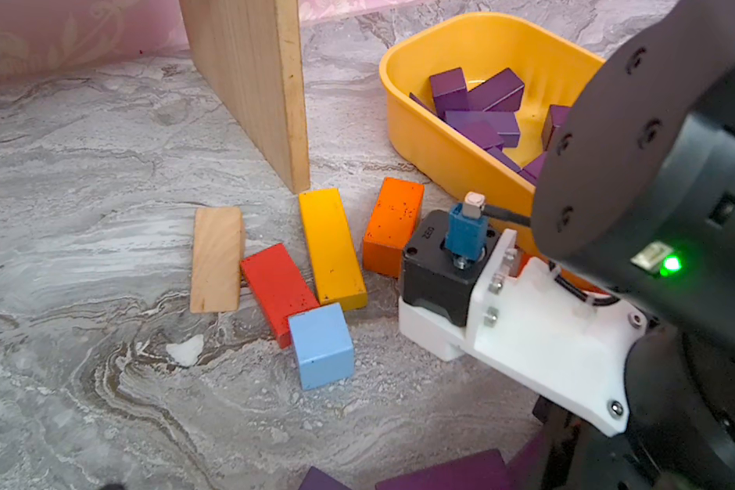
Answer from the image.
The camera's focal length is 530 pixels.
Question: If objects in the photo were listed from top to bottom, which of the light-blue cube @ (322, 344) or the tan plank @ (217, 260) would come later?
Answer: the light-blue cube

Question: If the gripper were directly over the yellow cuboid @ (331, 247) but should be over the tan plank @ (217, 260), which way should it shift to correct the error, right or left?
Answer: left

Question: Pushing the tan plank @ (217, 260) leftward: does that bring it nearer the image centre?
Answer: no

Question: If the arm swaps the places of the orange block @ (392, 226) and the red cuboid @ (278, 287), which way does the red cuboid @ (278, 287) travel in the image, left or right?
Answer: right

